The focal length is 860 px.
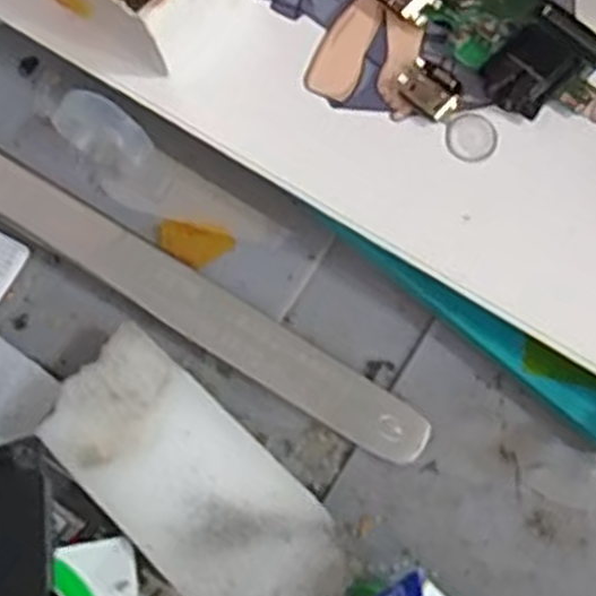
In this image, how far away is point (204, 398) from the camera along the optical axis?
0.126 m

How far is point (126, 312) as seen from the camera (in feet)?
0.462

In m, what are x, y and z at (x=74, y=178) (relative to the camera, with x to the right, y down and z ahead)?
(-0.037, -0.020, 0.145)

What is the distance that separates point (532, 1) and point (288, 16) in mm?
39

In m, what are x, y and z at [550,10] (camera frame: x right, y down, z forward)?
(0.039, -0.045, 0.129)

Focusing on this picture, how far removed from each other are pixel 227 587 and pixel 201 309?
4.3cm

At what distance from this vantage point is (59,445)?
0.122 meters

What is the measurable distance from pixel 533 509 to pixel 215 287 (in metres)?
0.058

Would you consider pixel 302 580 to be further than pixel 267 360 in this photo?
No

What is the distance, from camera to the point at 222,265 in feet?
0.457

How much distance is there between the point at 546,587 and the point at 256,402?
0.049 m

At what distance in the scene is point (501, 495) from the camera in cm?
12.7

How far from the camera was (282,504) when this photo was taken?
0.392ft

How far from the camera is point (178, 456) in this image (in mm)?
121

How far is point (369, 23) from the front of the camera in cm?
13.2

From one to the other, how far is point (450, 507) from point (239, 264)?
49mm

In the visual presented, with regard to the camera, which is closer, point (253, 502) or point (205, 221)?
point (253, 502)

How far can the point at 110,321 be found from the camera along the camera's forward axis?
0.462 feet

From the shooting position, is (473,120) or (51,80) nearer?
(473,120)

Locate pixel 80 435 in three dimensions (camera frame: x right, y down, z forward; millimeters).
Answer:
(-29, 19, 122)

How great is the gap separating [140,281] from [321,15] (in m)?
0.052
